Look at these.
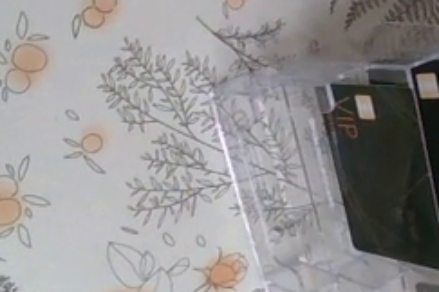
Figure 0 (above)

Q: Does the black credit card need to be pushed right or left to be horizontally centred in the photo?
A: left
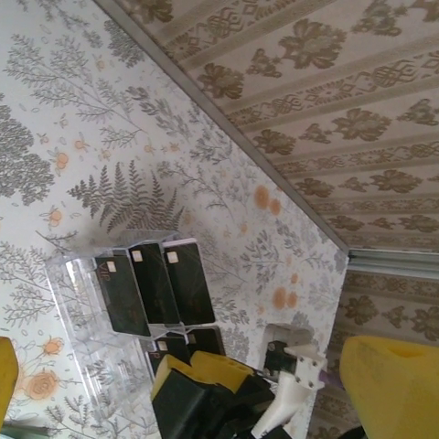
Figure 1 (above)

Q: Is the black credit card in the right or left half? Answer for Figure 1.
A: left
